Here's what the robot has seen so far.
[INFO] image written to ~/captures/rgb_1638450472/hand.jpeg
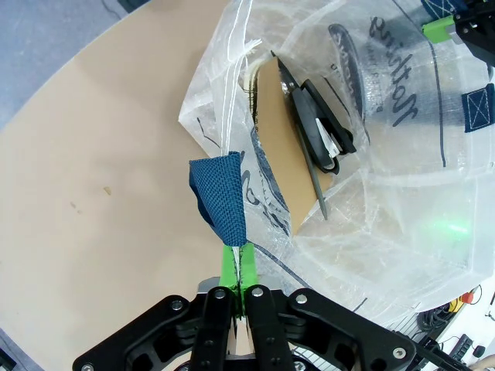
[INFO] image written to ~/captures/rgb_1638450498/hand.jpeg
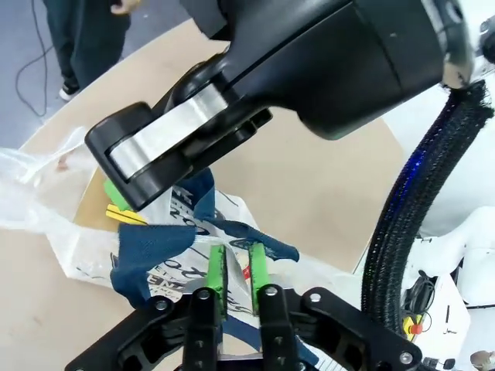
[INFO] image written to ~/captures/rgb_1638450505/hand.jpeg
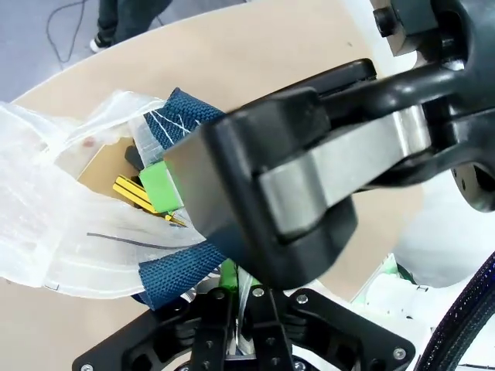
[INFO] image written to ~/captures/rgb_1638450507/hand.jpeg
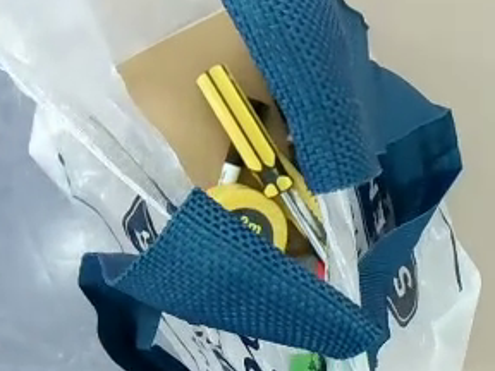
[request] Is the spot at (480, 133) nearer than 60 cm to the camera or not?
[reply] Yep
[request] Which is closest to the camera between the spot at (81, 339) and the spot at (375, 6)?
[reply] The spot at (375, 6)
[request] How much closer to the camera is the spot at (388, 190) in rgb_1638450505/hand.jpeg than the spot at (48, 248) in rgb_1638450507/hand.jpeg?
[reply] 73.4 cm
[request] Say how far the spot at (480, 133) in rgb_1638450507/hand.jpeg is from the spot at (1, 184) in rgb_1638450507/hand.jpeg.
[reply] 116.1 cm
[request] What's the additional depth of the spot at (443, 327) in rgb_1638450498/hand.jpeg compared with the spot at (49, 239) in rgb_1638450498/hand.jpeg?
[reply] 59.4 cm
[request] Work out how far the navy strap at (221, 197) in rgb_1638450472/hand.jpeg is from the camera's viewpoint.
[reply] 14.0 cm
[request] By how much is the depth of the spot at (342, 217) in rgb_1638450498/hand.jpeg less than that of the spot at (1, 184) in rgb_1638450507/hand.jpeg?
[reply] 74.9 cm
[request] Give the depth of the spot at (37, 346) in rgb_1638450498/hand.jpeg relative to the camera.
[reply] 28.4 cm
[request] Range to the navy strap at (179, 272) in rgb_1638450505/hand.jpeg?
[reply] 10.3 cm
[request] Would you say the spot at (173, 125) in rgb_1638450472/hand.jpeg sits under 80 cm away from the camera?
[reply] Yep
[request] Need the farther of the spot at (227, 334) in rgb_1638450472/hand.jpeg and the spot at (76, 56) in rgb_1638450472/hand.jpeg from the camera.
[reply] The spot at (76, 56) in rgb_1638450472/hand.jpeg
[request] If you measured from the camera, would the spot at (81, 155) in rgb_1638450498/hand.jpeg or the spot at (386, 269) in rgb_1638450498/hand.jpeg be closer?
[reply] The spot at (386, 269) in rgb_1638450498/hand.jpeg
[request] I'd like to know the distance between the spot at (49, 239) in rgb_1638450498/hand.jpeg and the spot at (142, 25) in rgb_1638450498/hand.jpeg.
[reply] 129.9 cm
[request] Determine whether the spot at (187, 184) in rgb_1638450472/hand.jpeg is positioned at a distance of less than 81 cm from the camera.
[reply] Yep
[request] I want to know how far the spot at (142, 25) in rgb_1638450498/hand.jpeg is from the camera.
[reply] 116.2 cm
